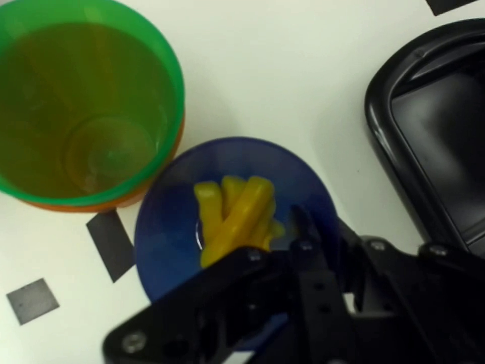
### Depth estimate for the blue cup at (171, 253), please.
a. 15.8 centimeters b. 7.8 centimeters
a

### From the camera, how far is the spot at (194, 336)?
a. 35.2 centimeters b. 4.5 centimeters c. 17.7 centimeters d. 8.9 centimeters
d

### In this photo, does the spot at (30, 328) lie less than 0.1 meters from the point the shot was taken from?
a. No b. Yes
a

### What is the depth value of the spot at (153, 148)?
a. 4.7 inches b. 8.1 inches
b

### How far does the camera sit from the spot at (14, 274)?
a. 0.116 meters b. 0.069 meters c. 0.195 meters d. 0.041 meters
c

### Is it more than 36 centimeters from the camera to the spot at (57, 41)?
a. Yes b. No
b

